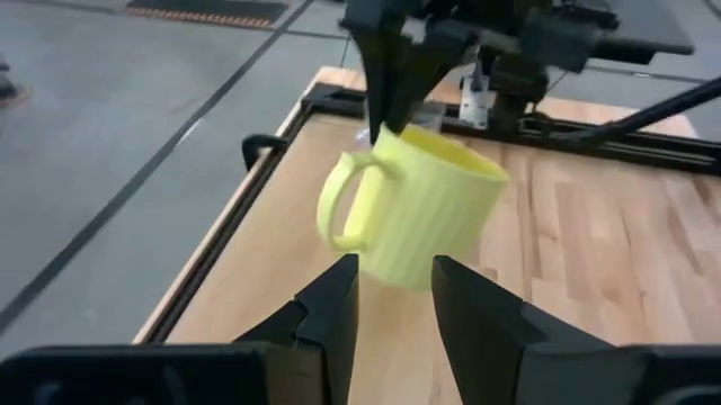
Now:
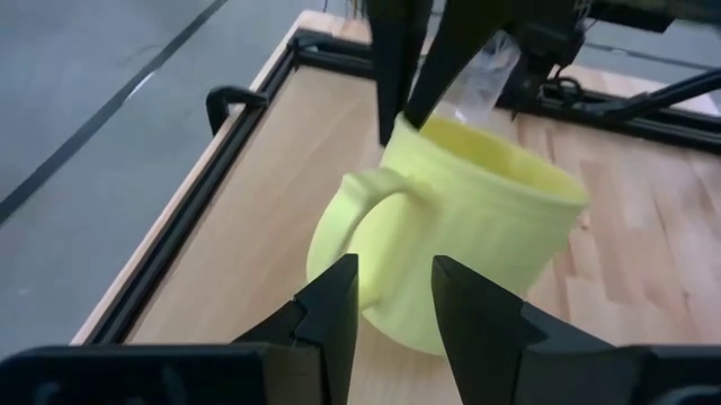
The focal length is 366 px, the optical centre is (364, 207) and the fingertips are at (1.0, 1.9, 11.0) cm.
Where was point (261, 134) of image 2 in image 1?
[280, 172]
